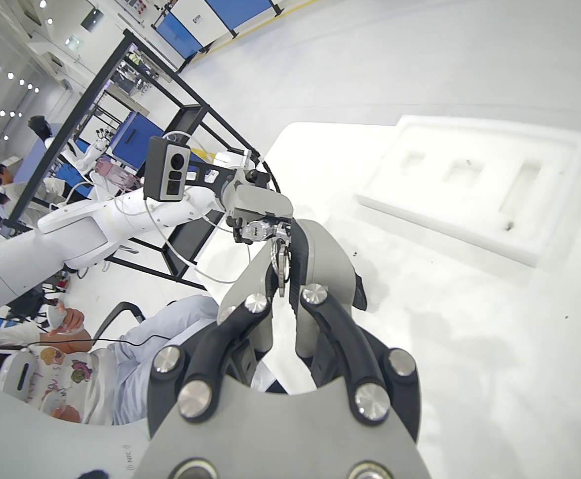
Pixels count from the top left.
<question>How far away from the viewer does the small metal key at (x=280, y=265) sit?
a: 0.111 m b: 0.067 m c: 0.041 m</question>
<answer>a</answer>
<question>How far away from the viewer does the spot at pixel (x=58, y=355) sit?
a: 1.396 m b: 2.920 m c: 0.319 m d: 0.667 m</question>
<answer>d</answer>
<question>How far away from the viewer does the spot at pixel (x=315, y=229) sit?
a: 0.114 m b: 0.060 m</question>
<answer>a</answer>
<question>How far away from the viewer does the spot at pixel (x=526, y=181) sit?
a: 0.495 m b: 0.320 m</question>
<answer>b</answer>
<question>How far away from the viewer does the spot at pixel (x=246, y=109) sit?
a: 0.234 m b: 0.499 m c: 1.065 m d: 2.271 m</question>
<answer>d</answer>
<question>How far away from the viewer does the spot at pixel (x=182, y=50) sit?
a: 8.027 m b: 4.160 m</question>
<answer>b</answer>
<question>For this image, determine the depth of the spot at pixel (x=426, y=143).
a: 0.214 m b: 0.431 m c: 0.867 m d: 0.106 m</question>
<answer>b</answer>
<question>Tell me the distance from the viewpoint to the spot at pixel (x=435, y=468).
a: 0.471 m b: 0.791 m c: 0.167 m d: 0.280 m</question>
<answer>d</answer>
